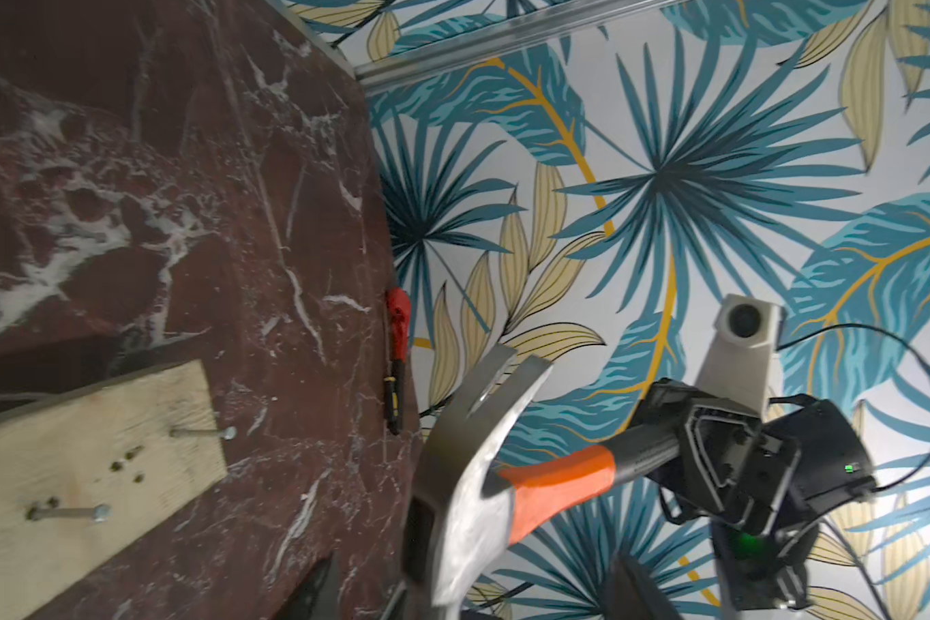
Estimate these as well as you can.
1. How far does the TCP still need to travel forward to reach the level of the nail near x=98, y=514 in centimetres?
9.7 cm
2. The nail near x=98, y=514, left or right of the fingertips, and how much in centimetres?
left 18.3 cm
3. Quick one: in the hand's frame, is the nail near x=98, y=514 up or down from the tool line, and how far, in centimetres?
down 9.7 cm
